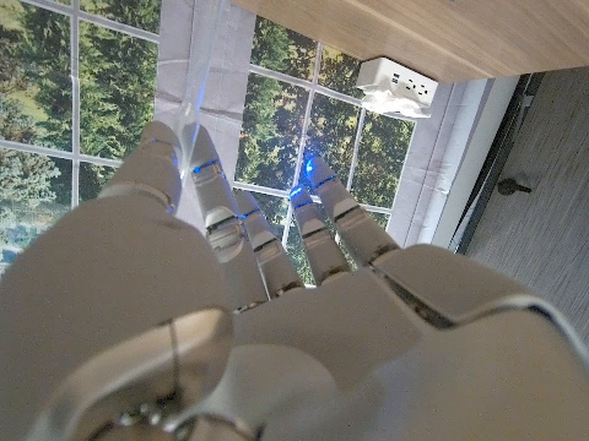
**Quick one: the spot at x=282, y=30 nearer the lens than the spot at x=100, y=55? Yes or no?**
no

**Calculate the distance from the spot at x=395, y=134 to the spot at x=157, y=113. No need to be exact.**
19 in

**dist the spot at x=100, y=55 to the spot at x=203, y=18? No need to be exact.**
7 in

**From where this photo was taken, how far away is the spot at x=395, y=134? No need to be exact.**
25 in

**Which sits further from the lens, the spot at x=554, y=170 or the spot at x=203, y=18?**
the spot at x=554, y=170

**depth from camera for the spot at x=157, y=113
No need to be exact.**
18 in

**Need depth of the spot at x=234, y=119 from the camera. No need to be exact.**
20 in

**Estimate how far the spot at x=234, y=119 lies from the spot at x=282, y=30 in the physical scene. No need to be exact.**
7 in

